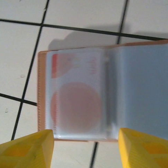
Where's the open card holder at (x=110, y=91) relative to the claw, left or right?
right
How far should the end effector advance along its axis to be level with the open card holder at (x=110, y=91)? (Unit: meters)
0.060 m
